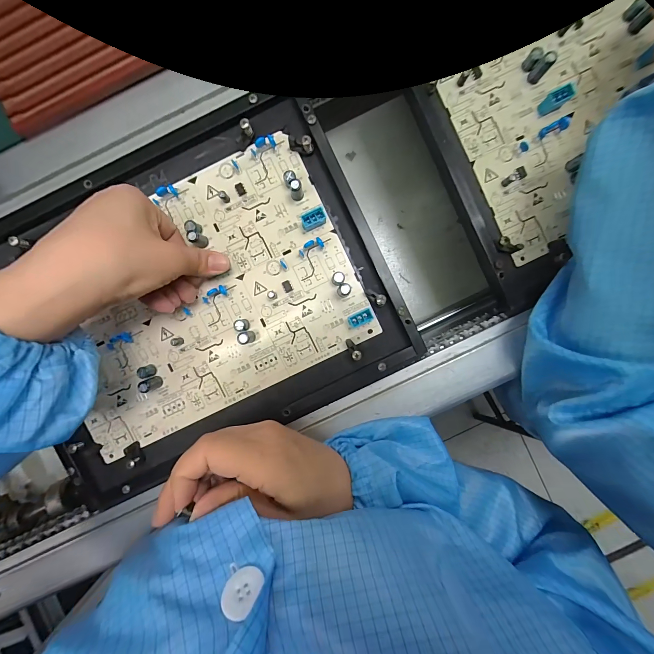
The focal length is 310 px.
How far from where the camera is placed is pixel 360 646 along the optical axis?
5.34 inches

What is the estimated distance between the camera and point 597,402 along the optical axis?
19.5 cm

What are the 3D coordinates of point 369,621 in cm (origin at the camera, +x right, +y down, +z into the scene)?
(2.0, 13.6, 14.1)

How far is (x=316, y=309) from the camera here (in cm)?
26.5

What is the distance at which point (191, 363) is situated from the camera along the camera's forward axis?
26.8cm

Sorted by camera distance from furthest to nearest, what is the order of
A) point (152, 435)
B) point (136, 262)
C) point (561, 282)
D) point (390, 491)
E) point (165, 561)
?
point (152, 435), point (561, 282), point (390, 491), point (136, 262), point (165, 561)

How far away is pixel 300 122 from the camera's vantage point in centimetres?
25.4

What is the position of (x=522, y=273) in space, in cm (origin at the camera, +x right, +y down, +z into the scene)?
(16.7, -4.5, 26.1)

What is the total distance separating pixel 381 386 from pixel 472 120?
0.769 feet

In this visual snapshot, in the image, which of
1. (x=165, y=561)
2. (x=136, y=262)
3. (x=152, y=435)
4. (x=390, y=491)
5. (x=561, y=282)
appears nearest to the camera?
(x=165, y=561)

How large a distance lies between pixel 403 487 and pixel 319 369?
0.11 m

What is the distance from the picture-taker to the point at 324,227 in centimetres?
26.1

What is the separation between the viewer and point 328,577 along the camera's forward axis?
0.495 feet

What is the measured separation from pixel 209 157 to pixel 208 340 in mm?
155

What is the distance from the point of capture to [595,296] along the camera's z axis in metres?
0.20

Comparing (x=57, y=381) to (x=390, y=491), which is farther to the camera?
(x=390, y=491)

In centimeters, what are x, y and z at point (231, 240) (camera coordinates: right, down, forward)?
(-8.2, -7.5, 26.3)

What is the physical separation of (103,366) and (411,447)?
0.898 feet

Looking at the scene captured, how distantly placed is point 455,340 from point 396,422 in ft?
0.30

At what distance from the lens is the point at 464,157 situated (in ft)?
0.84

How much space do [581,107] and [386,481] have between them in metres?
0.34
